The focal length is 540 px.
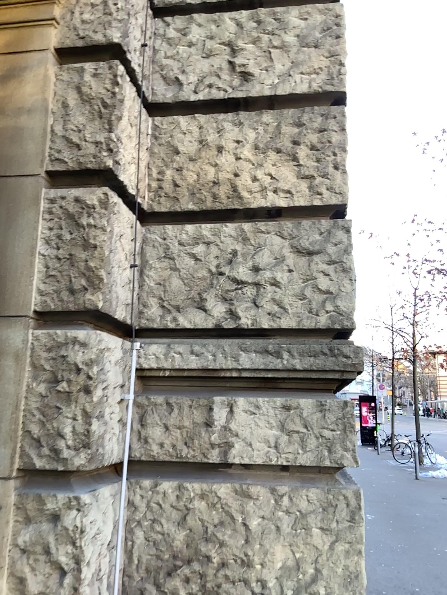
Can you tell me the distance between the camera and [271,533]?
1926 mm

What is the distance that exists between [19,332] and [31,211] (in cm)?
43

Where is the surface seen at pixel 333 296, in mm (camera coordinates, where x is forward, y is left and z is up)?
(2067, -425, 2)

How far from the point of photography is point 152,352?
2098 millimetres

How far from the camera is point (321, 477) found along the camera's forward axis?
78.6 inches

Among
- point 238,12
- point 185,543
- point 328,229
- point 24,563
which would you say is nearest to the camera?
point 24,563

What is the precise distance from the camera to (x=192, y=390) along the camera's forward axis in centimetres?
209

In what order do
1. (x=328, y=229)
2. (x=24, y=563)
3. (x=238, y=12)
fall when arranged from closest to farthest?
(x=24, y=563) → (x=328, y=229) → (x=238, y=12)

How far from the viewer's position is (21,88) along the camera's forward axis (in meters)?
1.97

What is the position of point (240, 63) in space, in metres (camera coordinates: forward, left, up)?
(2.36, -0.08, 1.05)

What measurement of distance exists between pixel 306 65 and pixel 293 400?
56.1 inches

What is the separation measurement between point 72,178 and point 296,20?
128 centimetres

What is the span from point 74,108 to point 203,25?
0.86 m

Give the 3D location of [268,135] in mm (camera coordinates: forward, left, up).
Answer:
(2254, -191, 686)

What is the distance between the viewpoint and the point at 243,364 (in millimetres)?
2056

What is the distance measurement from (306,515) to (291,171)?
1.33m

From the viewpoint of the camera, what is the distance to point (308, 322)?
2.07 m

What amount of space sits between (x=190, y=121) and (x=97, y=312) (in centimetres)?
98

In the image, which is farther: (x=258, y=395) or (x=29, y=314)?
(x=258, y=395)

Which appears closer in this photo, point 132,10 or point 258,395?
point 258,395

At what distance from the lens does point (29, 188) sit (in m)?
1.88

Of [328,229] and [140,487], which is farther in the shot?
[328,229]

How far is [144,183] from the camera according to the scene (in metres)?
2.29
